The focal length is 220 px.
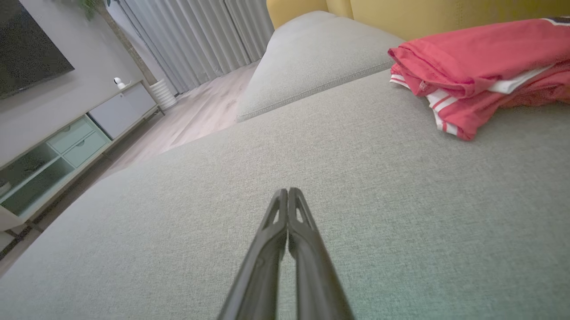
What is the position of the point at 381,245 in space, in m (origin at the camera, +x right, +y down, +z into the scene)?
(0.073, 0.051, 0.165)

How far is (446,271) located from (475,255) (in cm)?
2.2

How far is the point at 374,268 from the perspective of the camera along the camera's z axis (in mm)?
157

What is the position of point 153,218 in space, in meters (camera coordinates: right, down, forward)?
(-0.180, 0.056, 0.298)

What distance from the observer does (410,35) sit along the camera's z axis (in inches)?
24.25

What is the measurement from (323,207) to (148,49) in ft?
14.498

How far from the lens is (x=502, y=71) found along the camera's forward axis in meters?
0.182

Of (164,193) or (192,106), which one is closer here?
(164,193)

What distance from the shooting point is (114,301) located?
0.226 meters

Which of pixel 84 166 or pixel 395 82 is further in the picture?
pixel 84 166

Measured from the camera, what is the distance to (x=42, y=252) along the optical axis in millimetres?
376

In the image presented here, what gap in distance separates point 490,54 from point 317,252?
0.894 feet

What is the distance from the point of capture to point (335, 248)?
6.92 inches

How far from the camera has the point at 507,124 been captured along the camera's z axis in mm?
197

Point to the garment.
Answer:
(476, 67)

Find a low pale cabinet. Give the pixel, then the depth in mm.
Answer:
[67, 142], 1763 mm

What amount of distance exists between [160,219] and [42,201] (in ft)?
6.921

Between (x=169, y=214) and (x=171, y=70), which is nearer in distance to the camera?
(x=169, y=214)

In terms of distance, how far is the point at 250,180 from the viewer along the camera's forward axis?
0.890 ft
